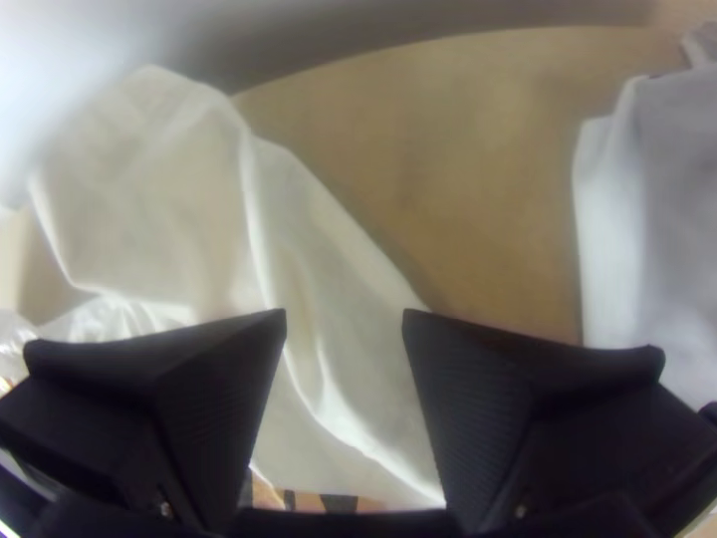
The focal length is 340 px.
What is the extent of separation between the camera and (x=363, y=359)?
141mm

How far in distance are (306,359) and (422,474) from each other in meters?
0.081

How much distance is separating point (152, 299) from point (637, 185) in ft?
0.781

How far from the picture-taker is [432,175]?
153 millimetres

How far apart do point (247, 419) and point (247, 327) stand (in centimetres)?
2.7

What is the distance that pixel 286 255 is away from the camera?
14.9cm

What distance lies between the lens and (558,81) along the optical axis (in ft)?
0.452

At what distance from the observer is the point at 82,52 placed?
258 mm

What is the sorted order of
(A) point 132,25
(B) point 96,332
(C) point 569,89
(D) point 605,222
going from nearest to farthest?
(D) point 605,222
(C) point 569,89
(B) point 96,332
(A) point 132,25

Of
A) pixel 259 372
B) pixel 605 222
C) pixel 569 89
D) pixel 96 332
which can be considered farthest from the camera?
pixel 96 332

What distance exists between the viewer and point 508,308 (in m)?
0.142

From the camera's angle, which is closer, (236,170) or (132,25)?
(236,170)

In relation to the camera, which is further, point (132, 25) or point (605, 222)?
point (132, 25)

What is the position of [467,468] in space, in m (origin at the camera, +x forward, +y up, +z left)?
(0.068, -0.048, -0.026)

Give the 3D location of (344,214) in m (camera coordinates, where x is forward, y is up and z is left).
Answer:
(0.155, 0.025, 0.007)

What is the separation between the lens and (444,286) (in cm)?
15.0

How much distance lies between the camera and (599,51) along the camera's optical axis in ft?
0.428

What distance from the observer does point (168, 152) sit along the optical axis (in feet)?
0.540

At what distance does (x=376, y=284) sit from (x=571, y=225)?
95 mm

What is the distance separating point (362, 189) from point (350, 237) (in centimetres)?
2.6

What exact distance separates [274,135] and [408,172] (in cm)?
7.5

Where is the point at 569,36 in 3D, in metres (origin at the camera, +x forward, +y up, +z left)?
(0.135, 0.129, -0.126)
